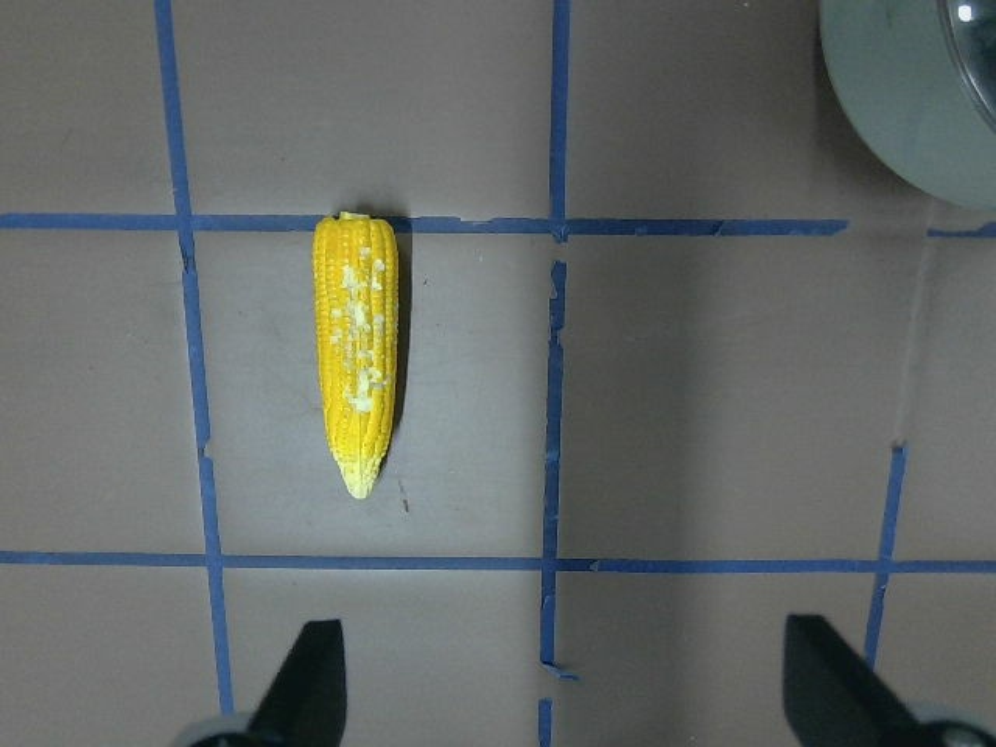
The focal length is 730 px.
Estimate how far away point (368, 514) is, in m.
0.519
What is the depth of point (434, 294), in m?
0.478
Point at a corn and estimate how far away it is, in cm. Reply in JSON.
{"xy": [354, 257], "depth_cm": 42.3}
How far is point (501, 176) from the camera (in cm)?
45.9
